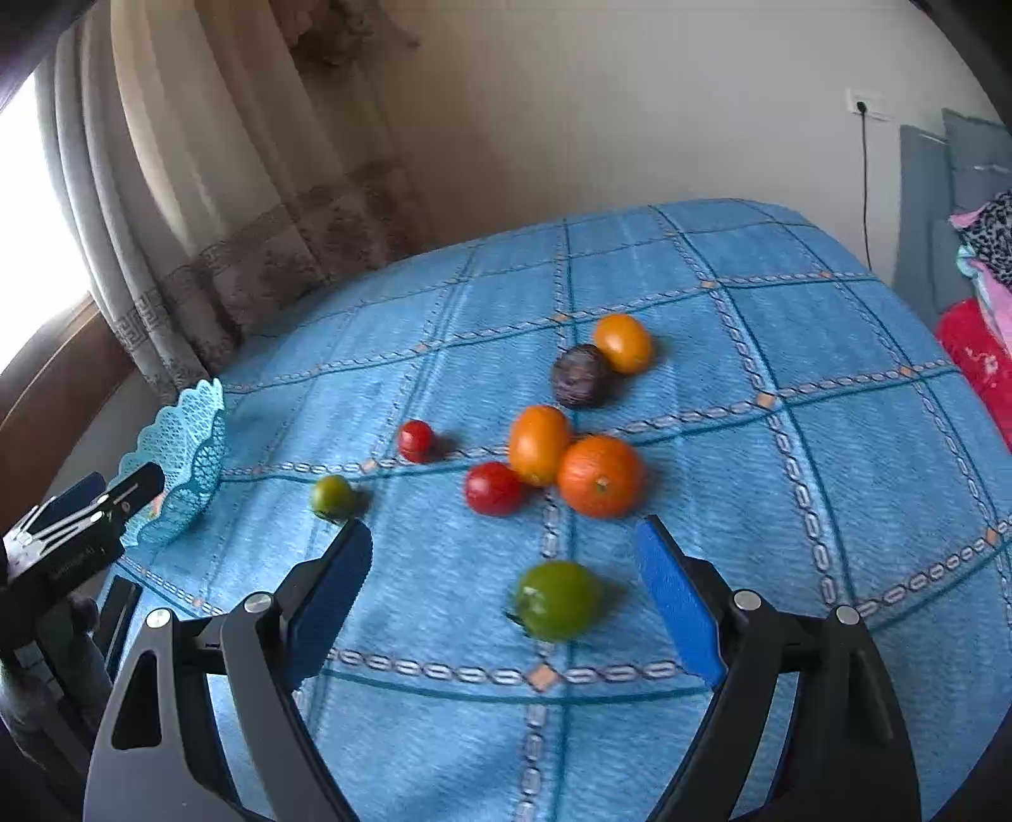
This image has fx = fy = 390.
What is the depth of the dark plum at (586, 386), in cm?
24.0
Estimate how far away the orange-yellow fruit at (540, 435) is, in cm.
19.2
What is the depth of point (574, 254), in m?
0.391
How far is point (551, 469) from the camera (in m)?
0.185
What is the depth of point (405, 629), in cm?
16.4
